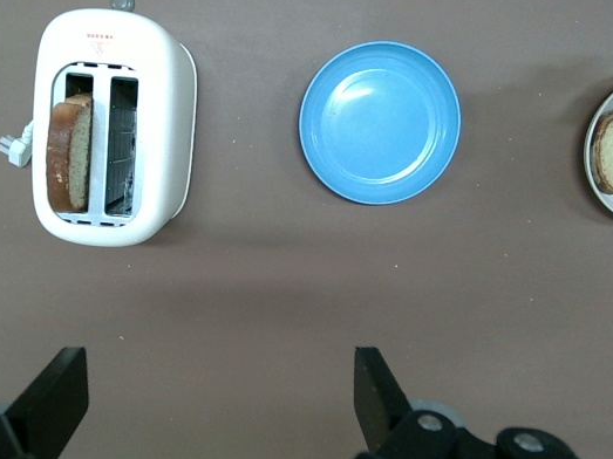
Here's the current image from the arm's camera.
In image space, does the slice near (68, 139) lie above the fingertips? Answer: Yes.
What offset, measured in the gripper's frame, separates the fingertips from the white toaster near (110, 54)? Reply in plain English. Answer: 115 mm left, 157 mm up and 253 mm forward.
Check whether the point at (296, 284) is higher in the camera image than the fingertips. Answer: Yes.
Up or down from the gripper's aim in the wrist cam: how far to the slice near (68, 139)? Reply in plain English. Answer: I'd say 81 mm up.
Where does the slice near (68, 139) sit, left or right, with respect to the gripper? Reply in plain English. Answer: Left, that's it.
